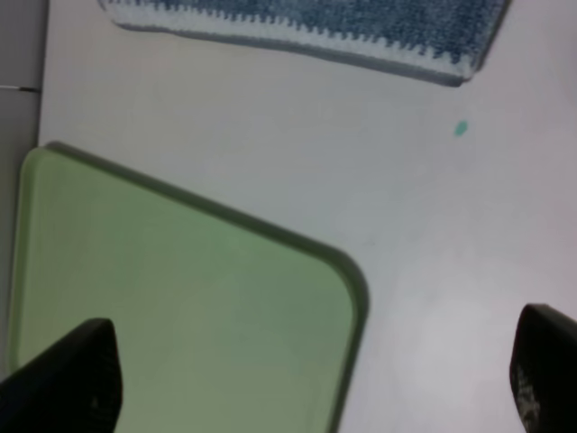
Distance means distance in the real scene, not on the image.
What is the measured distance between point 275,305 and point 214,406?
121 millimetres

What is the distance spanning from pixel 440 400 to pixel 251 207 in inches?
7.68

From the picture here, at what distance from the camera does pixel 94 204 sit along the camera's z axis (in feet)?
1.835

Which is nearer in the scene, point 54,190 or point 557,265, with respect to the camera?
point 557,265

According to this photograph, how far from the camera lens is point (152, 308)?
0.514 m

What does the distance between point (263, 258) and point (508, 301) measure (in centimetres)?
18.1

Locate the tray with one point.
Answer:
(180,298)

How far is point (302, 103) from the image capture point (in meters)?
0.394

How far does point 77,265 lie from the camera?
585 mm

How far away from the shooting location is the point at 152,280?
0.512 meters

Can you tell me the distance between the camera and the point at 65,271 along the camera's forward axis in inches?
23.58

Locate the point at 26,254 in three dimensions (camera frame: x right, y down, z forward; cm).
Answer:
(-29.0, 4.4, 61.4)

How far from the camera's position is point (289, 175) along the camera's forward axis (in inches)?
16.05

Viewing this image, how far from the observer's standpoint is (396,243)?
358mm

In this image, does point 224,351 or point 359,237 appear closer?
point 359,237

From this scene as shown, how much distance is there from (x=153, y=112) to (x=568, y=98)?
0.340 m

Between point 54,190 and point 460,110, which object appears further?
point 54,190

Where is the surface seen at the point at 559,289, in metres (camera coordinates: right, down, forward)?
(0.148, 0.040, 0.302)
